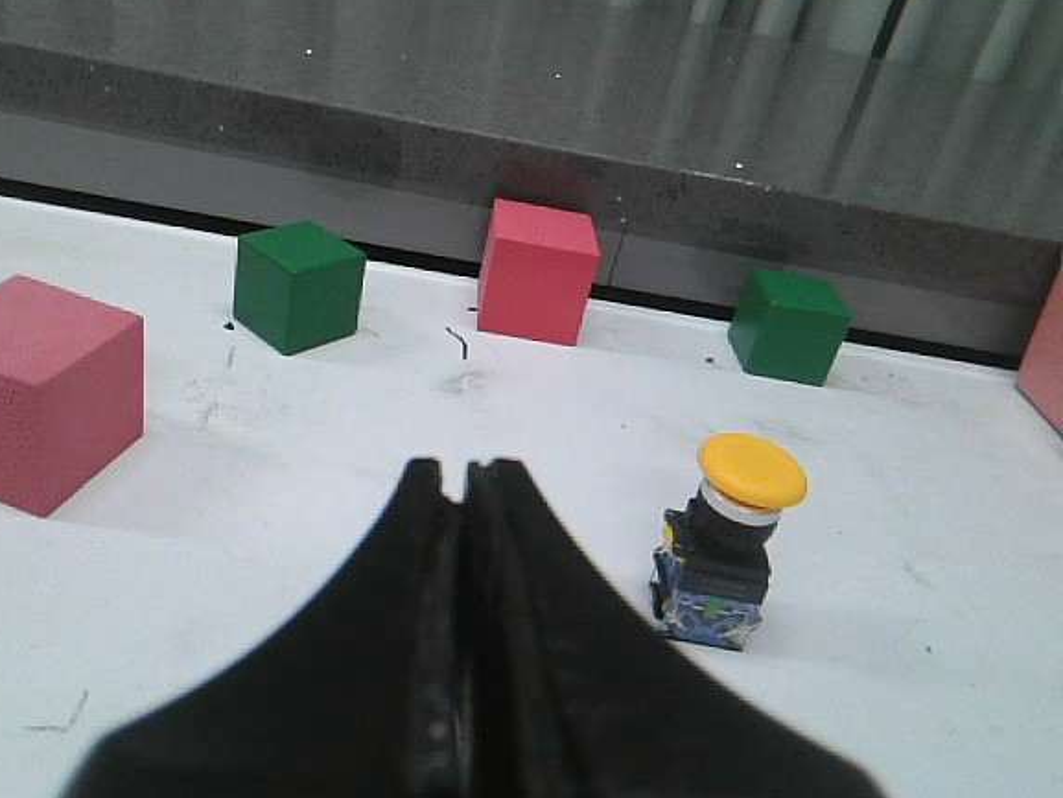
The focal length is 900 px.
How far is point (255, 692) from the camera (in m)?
0.065
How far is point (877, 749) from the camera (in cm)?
31.1
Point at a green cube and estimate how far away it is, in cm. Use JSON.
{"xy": [299, 275], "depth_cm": 44.1}
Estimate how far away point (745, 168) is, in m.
0.577
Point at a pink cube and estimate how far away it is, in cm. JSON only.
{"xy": [21, 378], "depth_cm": 30.9}
